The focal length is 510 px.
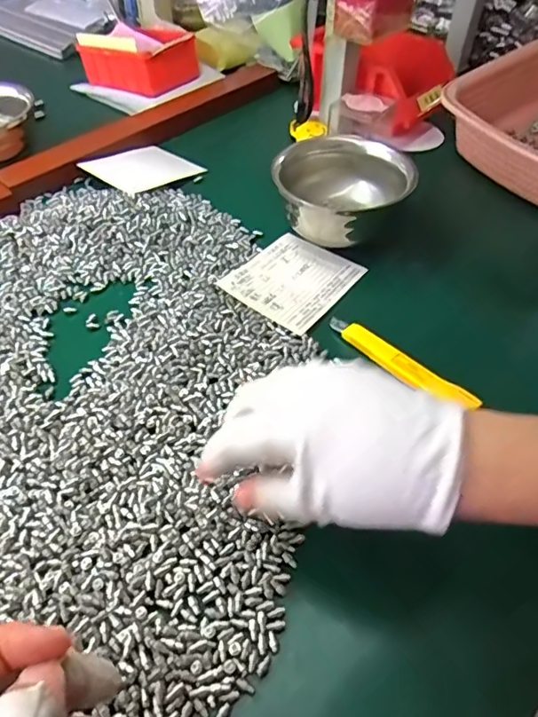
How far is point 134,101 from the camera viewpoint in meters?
0.649

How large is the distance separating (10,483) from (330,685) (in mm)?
220

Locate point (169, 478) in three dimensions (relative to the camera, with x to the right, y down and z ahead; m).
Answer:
(-0.063, 0.076, 0.321)

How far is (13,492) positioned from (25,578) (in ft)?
0.189

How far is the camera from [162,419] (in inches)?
13.78

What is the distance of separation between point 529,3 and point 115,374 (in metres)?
0.718

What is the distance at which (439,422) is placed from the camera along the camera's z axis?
0.740 feet

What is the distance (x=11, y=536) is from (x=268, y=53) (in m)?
0.684

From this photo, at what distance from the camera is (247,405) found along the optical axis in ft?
0.849

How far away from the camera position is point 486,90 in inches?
25.02

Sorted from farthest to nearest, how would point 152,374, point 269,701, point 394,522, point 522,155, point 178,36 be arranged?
1. point 178,36
2. point 522,155
3. point 152,374
4. point 269,701
5. point 394,522

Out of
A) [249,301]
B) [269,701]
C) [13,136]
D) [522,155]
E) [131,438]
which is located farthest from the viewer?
[13,136]

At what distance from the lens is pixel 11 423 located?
34.3 cm

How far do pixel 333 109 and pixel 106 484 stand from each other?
477mm

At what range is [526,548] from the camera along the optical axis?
28.2 cm

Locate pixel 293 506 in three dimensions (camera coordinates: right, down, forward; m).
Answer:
(0.012, 0.071, 0.244)

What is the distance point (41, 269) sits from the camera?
45.6 centimetres

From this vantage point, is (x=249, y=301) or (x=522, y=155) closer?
(x=249, y=301)

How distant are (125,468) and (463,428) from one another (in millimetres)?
209

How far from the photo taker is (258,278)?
44.7 centimetres

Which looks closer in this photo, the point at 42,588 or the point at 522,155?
the point at 42,588

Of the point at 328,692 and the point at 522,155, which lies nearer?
the point at 328,692

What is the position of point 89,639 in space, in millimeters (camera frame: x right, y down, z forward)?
(-92, 143, 259)
